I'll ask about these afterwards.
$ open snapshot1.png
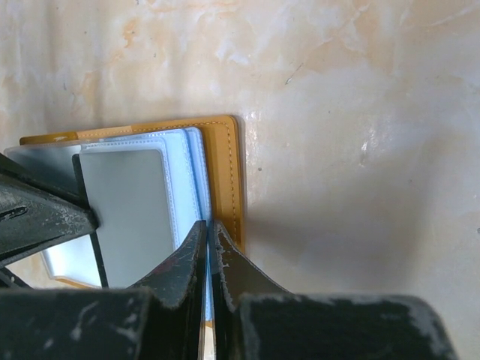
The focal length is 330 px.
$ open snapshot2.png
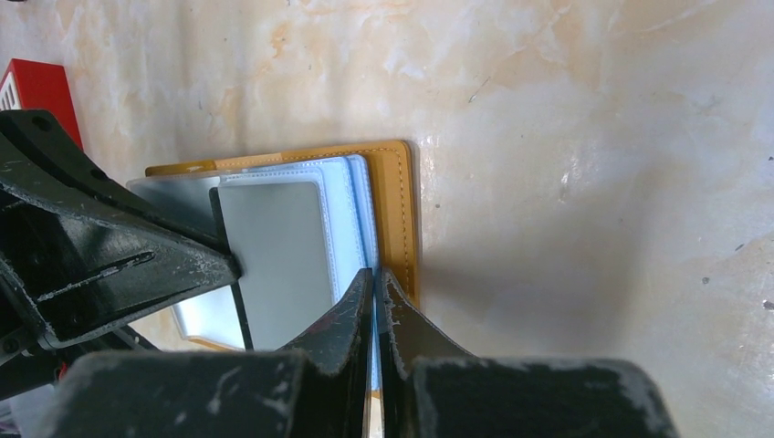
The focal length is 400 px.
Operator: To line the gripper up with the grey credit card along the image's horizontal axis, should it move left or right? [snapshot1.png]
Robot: left
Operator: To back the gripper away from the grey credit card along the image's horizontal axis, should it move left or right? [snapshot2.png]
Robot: right
